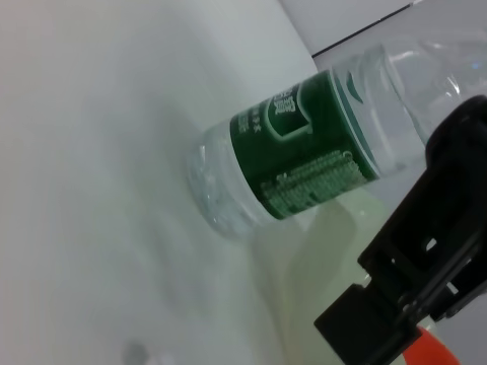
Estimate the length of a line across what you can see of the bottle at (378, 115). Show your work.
True span ~ 5.6 cm
Edge pixels: (351, 58), (403, 166)
Span in the image = sqrt((403 - 351)**2 + (166 - 58)**2) = 120 px
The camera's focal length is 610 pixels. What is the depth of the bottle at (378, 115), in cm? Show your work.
Depth = focal length * true span / span in the image = 610 * 5.6 / 120 = 28.5 cm
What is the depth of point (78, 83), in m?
0.243
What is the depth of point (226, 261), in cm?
30.1
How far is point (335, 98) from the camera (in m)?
0.273
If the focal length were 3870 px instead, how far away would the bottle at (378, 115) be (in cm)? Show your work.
Depth = focal length * true span / span in the image = 3870 * 5.6 / 120 = 180.6 cm
